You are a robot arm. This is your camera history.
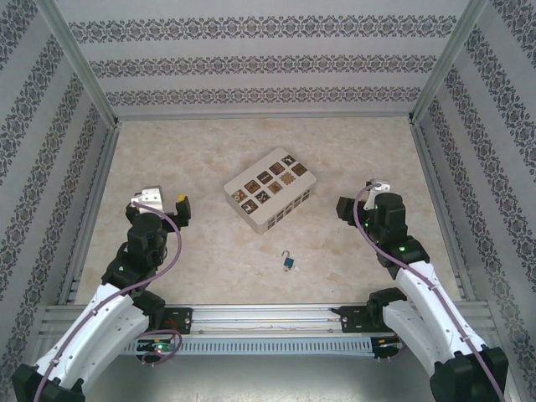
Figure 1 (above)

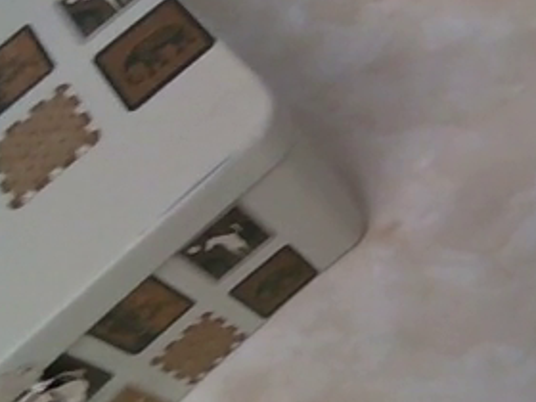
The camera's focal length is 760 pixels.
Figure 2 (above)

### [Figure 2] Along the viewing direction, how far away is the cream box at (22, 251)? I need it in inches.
10.2

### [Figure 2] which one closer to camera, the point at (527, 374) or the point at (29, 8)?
point at (527, 374)

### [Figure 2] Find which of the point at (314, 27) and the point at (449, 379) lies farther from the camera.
point at (314, 27)

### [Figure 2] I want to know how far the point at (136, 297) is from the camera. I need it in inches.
10.2

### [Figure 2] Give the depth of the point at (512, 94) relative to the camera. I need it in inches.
11.8

